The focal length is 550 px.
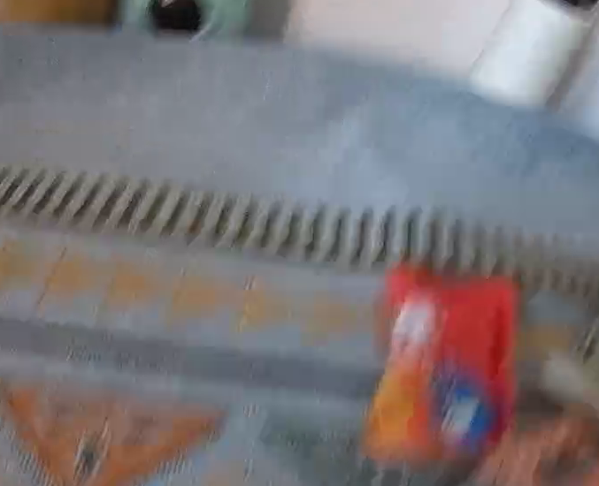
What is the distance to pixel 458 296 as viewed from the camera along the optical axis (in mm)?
210

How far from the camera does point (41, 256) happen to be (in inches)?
8.07

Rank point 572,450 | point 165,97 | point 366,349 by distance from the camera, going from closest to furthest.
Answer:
point 572,450, point 366,349, point 165,97

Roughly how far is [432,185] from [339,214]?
5.2cm

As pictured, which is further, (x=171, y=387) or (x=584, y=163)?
(x=584, y=163)

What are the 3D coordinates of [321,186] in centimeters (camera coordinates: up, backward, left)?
(2.7, -25.9, -1.0)

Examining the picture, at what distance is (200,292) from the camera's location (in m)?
0.208

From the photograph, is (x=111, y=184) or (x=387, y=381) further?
(x=111, y=184)

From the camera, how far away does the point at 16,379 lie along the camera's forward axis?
0.166m

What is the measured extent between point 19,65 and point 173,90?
0.092 meters

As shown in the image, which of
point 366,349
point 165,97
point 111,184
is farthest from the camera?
point 165,97

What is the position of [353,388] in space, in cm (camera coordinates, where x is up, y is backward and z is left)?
(-5.2, -19.0, -1.9)

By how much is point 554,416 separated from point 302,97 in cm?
19.8

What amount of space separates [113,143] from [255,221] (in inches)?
3.43

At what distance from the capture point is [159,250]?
8.61 inches

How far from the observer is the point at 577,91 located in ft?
1.157

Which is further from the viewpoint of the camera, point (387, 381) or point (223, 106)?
point (223, 106)

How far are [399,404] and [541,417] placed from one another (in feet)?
0.233

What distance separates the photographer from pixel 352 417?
18.1cm

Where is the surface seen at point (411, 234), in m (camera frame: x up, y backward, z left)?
(0.004, -0.243, -0.050)

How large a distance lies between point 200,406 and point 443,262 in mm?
124

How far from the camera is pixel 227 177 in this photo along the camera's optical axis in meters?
0.256

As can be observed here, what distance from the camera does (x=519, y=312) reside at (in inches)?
8.93
